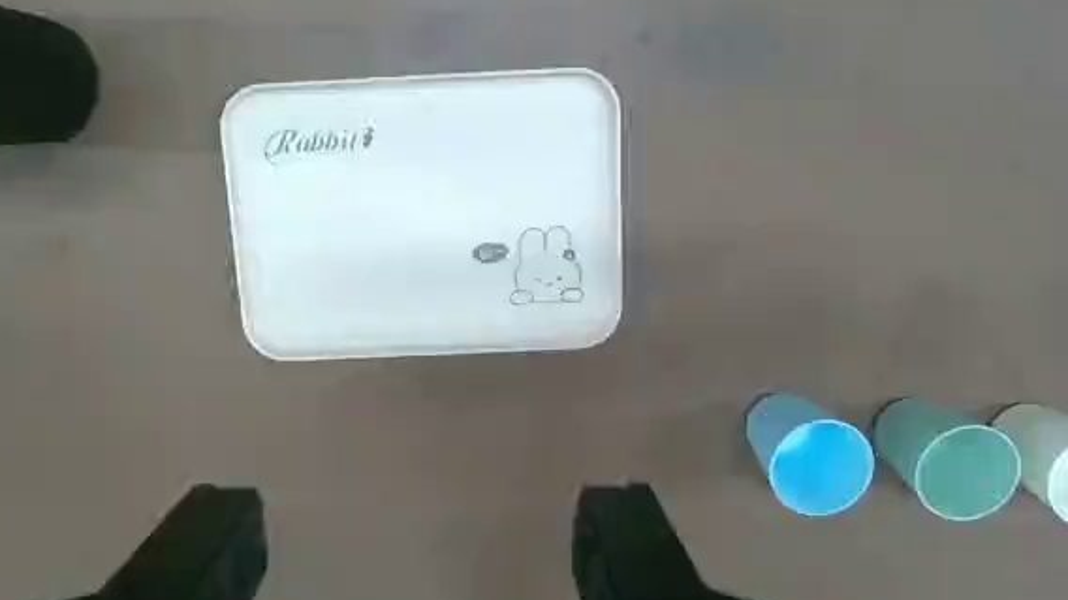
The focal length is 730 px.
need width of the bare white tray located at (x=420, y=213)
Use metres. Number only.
0.223

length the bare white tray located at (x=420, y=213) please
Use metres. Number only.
0.312

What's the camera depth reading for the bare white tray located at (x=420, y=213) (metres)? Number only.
0.580

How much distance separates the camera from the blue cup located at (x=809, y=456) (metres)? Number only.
0.536

